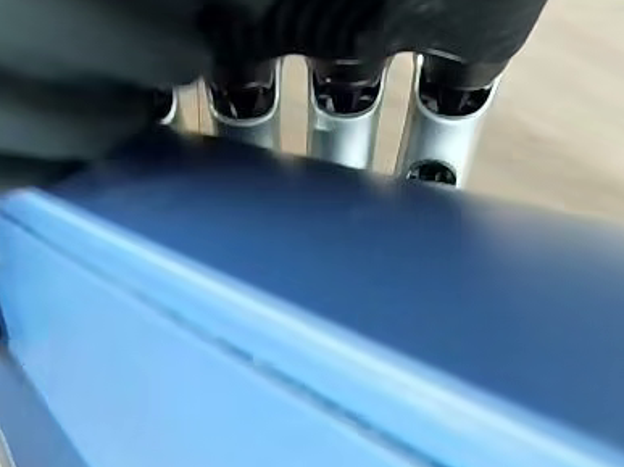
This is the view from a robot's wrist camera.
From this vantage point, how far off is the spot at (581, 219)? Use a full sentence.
The depth of the spot at (581, 219) is 80mm.
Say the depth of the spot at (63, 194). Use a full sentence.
The z-distance from the camera to the spot at (63, 194) is 70mm.
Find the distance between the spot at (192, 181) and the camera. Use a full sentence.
The distance from the camera to the spot at (192, 181) is 79mm.
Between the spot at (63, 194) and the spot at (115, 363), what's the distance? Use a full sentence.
Measured in 3D, the distance from the spot at (63, 194) to the spot at (115, 363) is 26mm.
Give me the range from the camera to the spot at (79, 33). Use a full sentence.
Looking through the camera, the spot at (79, 33) is about 63mm away.
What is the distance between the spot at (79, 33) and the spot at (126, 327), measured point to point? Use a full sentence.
Taking depth into account, the spot at (79, 33) and the spot at (126, 327) are 37mm apart.
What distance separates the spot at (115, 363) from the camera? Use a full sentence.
Seen from the camera, the spot at (115, 363) lies at a depth of 69mm.
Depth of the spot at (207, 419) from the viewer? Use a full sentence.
The camera's distance to the spot at (207, 419) comes out to 60mm.
